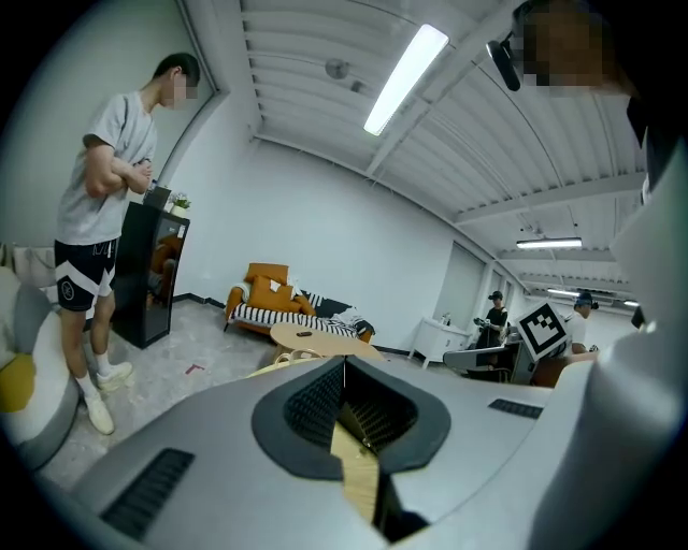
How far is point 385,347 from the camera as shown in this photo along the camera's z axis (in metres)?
2.75

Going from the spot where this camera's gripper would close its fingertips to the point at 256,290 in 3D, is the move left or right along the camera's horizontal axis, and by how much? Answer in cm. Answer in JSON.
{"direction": "left", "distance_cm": 97.2}

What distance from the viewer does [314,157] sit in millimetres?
2259

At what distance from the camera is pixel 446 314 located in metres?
2.97

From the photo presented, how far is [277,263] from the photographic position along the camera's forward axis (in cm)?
225.6

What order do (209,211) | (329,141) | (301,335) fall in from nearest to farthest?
(301,335)
(209,211)
(329,141)

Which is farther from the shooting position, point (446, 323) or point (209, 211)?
point (446, 323)

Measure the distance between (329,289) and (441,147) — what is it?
2450 mm

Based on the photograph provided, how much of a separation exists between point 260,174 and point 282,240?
1.11 meters

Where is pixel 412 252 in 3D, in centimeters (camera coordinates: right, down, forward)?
(123.4, -44.5, 274.5)

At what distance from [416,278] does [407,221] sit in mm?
1034

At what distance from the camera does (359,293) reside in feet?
8.44

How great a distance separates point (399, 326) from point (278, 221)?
2.64 metres

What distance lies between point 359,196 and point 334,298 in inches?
66.51

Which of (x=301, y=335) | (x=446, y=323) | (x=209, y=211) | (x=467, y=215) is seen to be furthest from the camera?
(x=446, y=323)

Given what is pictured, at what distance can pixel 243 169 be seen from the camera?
201.0cm

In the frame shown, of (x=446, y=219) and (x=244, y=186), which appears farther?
(x=446, y=219)

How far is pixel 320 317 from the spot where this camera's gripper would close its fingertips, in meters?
2.23

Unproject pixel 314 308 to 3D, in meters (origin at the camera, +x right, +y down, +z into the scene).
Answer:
(-0.402, 0.442, 2.281)

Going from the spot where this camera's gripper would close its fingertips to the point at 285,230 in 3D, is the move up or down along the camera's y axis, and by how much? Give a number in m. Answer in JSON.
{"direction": "up", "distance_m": 0.748}

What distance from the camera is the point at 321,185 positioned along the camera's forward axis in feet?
7.63

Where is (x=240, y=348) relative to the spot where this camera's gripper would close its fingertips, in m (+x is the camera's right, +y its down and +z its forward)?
(-1.051, 0.668, 1.317)

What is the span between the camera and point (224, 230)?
202.6cm

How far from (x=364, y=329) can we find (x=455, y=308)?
2.49 metres

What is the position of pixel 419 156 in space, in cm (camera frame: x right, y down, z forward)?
(103.6, -164.0, 177.0)

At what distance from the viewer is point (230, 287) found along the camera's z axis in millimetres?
2105

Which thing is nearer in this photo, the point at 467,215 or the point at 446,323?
the point at 467,215
